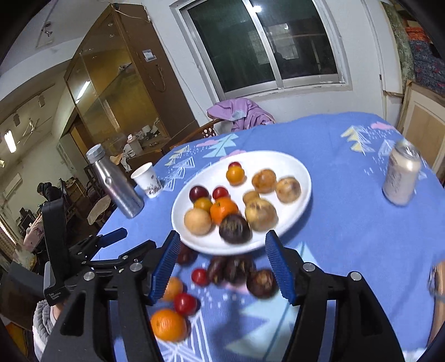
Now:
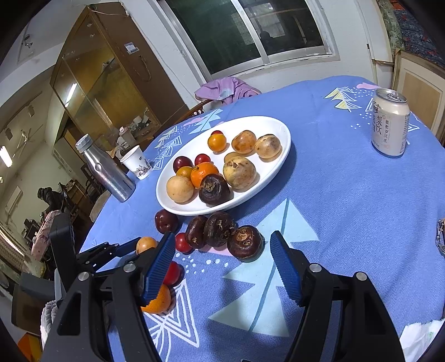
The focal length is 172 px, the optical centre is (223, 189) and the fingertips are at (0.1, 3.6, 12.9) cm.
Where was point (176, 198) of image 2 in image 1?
[193, 231]
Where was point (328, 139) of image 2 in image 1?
[344, 184]
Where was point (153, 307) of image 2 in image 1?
[166, 334]
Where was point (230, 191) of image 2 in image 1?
[249, 231]
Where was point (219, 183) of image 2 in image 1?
[241, 224]
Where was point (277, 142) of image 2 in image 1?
[298, 187]
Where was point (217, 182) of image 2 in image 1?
[238, 222]
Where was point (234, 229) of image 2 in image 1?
[254, 271]
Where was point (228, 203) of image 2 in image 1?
[250, 245]
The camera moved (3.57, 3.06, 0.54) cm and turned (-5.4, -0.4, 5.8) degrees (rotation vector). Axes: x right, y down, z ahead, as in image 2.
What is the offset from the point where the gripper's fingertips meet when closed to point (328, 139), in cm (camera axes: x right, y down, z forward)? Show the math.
Same point in image 1: (344, 184)
Lens distortion: too large to triangulate
Estimated depth ≈ 24.4 cm
Right of the camera ≈ 18.0 cm
Down from the camera ≈ -8.6 cm
Offset = (right, down, depth) - fingertips = (18.0, -8.6, 24.4) - (0.1, 3.6, 12.9) = (17.9, -12.2, 11.5) cm
Is that point where the fingertips would close? no
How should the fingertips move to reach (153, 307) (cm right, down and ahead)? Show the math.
Same point in image 1: (166, 334)
Lens distortion: too large to triangulate
Estimated depth ≈ 14.9 cm
Right of the camera ≈ -8.0 cm
Down from the camera ≈ 13.3 cm
Offset = (right, down, depth) - fingertips = (-8.0, 13.3, 14.9) - (0.1, 3.6, 12.9) = (-8.1, 9.7, 2.0) cm
Is that point where the fingertips would close? no
